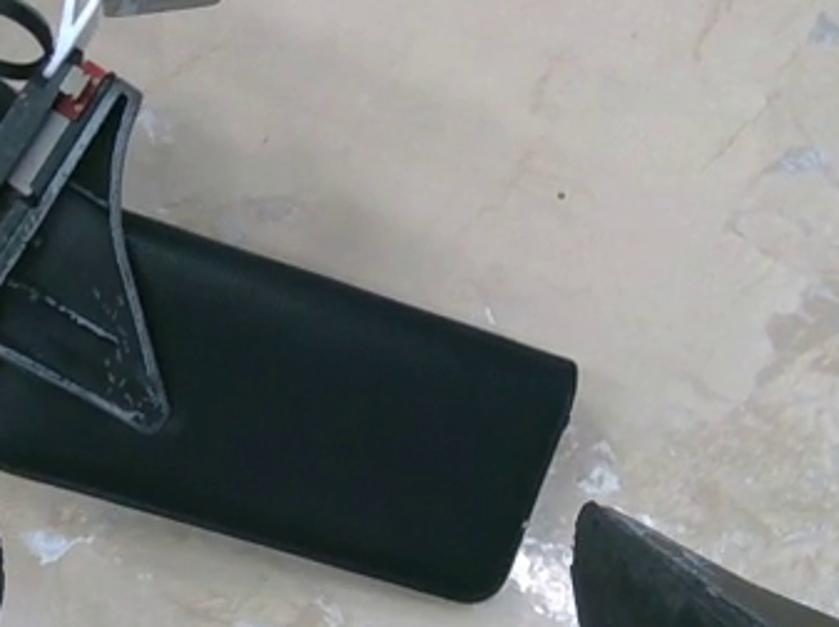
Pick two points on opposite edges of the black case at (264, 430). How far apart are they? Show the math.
True size: about 10.4 cm
Edges: (231, 532), (316, 277)
Size in pixels = sqrt((316 - 231)^2 + (532 - 277)^2) = 269 px
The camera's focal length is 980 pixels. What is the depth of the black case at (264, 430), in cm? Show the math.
Distance from the camera = focal length * true size / size in pixels = 980 * 10.4 / 269 = 37.9 cm
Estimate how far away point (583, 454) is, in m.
0.427
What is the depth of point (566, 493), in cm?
42.4
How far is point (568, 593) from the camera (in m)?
0.414
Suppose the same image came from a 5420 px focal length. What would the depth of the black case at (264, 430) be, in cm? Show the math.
Distance from the camera = focal length * true size / size in pixels = 5420 * 10.4 / 269 = 209.5 cm
